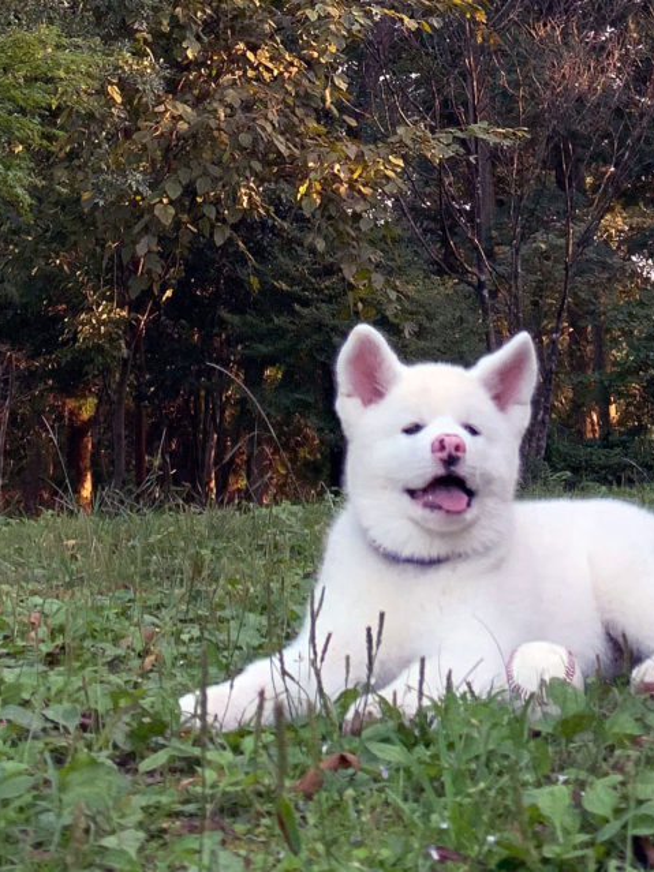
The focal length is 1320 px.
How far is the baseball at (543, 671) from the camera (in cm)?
343.7
